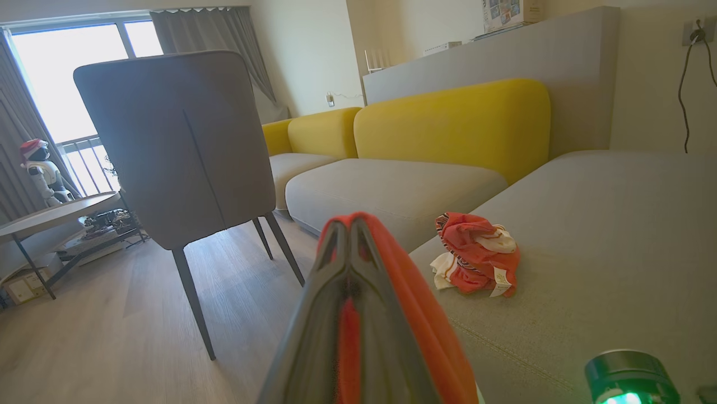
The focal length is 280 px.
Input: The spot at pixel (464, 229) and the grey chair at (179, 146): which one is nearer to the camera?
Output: the spot at pixel (464, 229)
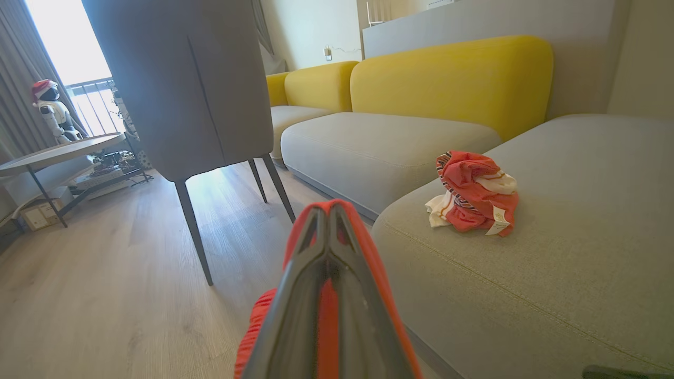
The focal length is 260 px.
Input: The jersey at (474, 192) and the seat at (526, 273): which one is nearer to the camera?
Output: the seat
